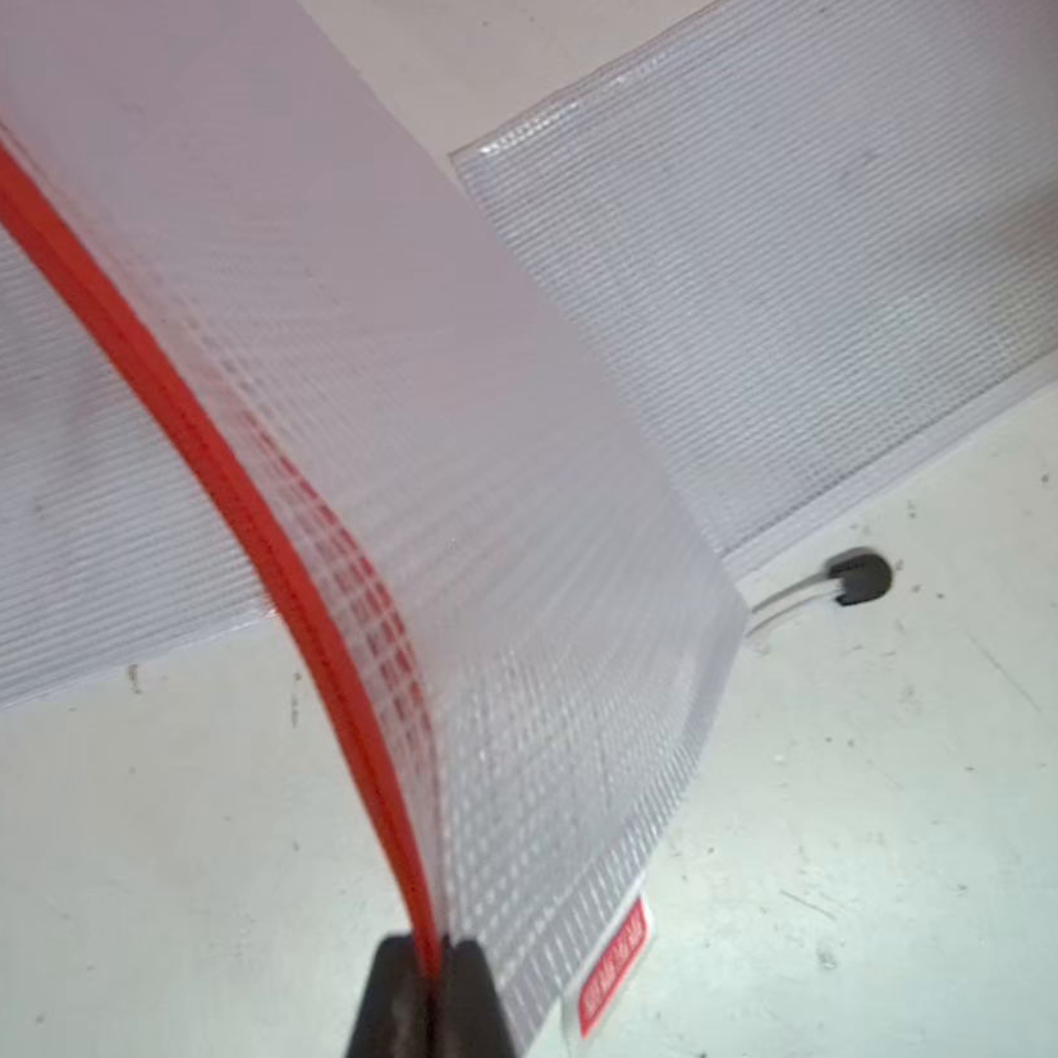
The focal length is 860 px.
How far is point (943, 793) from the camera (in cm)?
29.5
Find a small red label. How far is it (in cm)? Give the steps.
Pixel: (632, 937)
Endpoints: (577, 1022), (645, 915)
Size in pixels = √((645 - 577)² + (1022 - 915)²) = 127 px
True size ≈ 4.0 cm
Distance from the camera = focal length × true size / size in pixels = 860 × 4.0 / 127 = 27.1 cm
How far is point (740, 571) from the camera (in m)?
0.296
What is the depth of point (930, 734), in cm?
29.5
